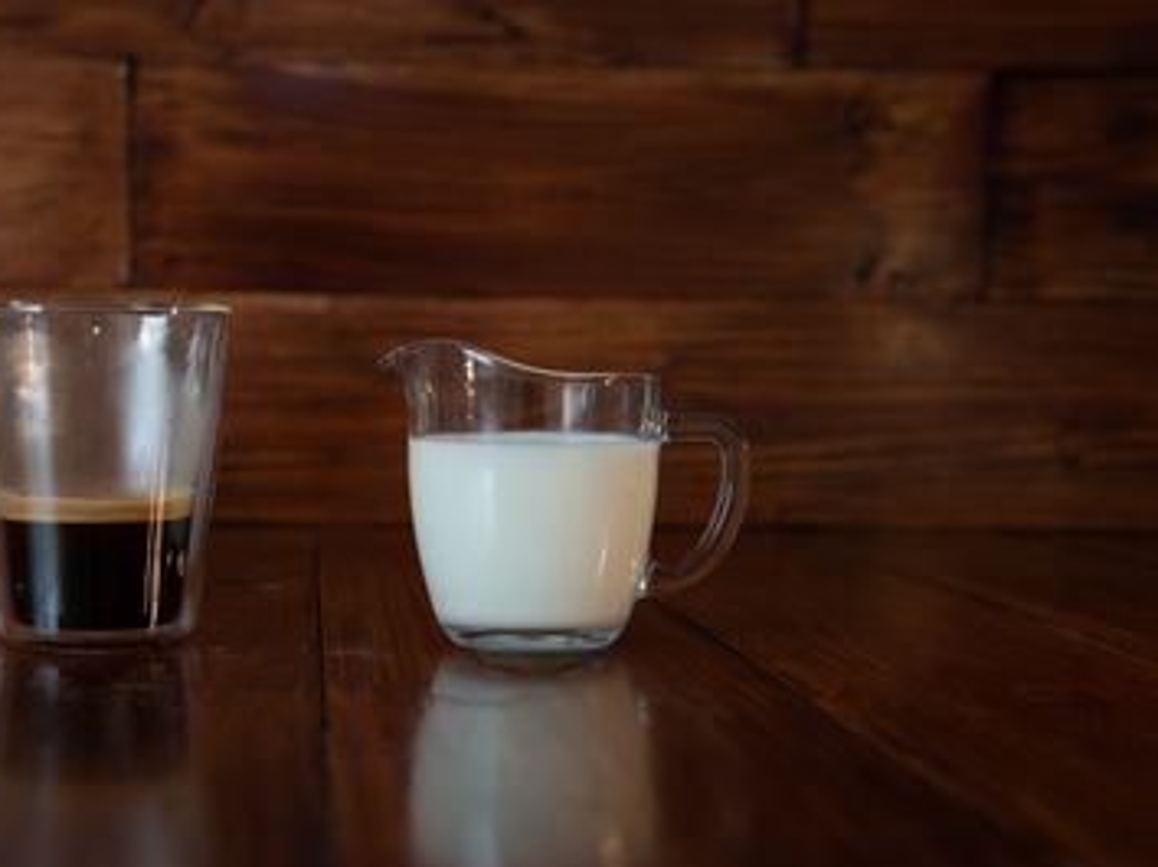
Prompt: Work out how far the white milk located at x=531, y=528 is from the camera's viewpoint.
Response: 0.731 m.

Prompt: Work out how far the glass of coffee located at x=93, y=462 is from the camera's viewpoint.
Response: 0.744 m.

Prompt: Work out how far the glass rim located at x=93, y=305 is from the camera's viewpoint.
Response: 0.744 m.

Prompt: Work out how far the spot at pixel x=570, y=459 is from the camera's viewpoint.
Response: 0.733 m.

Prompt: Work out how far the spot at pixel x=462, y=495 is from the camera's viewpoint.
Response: 0.741 m.

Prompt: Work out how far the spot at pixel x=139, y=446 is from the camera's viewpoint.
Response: 0.748 m.

